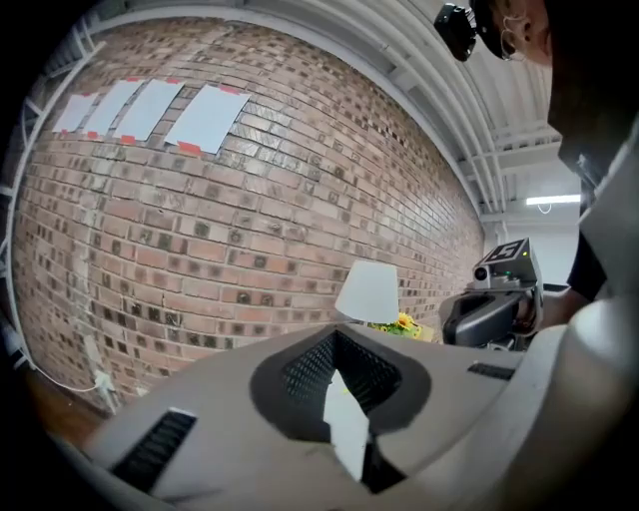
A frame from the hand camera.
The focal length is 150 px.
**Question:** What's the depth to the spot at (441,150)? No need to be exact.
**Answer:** 118 cm or so.

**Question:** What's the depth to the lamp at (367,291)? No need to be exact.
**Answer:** 41 cm or so.

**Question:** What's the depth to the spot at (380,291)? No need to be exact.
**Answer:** 41 cm or so.

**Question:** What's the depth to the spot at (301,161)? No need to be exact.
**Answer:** 51 cm or so.

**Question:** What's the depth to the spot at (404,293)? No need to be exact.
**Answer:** 85 cm or so.

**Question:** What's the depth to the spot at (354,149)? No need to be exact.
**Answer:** 63 cm or so.

